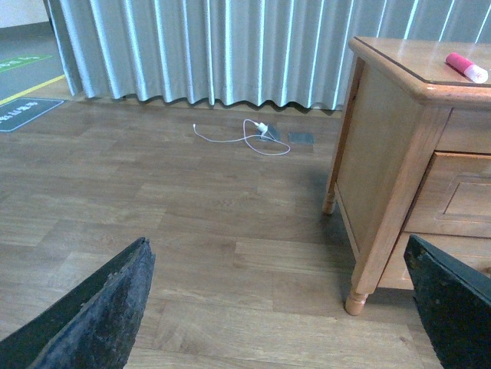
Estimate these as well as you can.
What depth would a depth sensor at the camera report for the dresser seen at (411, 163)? Roughly 444 millimeters.
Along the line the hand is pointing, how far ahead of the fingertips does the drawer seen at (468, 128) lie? Roughly 319 millimeters.
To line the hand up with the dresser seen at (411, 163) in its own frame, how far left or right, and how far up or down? 234 millimeters to the right, 120 millimeters down.
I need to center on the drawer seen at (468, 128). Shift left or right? Right.
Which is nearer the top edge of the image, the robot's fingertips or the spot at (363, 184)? The spot at (363, 184).
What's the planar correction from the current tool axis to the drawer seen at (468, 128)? 294 millimeters to the right, 65 millimeters down.
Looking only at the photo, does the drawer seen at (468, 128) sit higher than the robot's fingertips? Yes.
